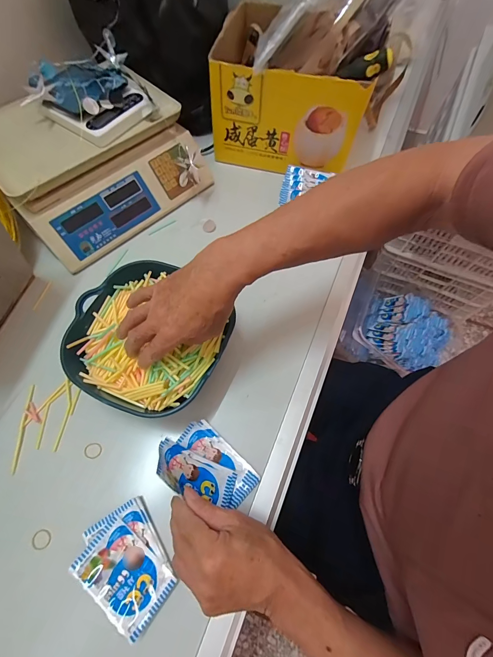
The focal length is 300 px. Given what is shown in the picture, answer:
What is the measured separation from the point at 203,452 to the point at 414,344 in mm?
946

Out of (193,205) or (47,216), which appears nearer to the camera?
(47,216)

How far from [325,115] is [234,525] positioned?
24.47 inches

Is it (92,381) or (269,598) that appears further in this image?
(92,381)

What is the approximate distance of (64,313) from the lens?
491mm

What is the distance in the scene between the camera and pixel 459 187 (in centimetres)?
26.3

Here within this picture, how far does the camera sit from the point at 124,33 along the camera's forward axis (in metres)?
0.57

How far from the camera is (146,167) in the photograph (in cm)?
54.4

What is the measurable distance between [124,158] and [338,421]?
0.59 meters

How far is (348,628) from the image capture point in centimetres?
25.3

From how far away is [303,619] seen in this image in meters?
0.25

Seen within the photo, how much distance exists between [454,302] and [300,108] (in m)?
0.94

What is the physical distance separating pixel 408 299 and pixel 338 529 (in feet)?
3.00

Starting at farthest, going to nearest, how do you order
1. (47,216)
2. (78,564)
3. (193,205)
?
1. (193,205)
2. (47,216)
3. (78,564)

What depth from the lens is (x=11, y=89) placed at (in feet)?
2.41

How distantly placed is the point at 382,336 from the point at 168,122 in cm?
88.9

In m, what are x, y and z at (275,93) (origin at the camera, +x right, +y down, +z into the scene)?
(0.043, -0.382, 0.515)

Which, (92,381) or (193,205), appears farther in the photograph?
(193,205)

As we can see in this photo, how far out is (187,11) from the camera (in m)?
0.51

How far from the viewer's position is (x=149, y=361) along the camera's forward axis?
34.1 centimetres

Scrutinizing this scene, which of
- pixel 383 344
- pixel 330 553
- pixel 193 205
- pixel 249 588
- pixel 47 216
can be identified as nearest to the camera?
pixel 249 588

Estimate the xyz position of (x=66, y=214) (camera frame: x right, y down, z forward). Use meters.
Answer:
(-0.301, -0.187, 0.485)

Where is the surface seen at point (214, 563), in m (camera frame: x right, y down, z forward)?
(-0.030, 0.209, 0.251)
